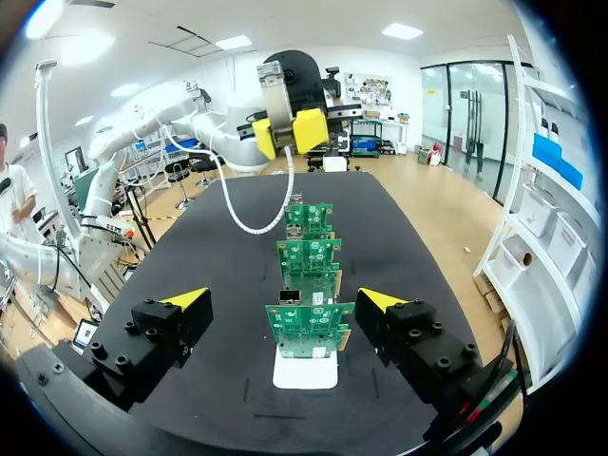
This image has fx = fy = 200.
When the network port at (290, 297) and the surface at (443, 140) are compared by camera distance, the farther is the surface at (443, 140).
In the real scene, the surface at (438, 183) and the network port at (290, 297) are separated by 3.26m, point to point.
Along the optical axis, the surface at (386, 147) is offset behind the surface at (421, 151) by 0.52m.
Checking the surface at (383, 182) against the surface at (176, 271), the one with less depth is the surface at (176, 271).
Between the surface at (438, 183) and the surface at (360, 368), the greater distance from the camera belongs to the surface at (438, 183).
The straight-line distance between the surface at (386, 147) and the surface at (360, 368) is 4.43m.
